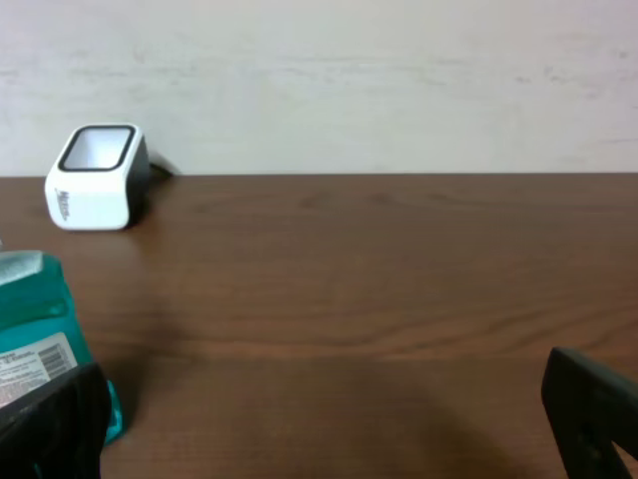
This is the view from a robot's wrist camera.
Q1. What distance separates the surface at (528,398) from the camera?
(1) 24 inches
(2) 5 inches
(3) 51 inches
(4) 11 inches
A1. (4)

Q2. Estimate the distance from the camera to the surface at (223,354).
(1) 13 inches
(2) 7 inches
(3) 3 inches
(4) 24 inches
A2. (1)

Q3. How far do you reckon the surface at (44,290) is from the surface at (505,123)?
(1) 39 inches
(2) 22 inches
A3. (2)

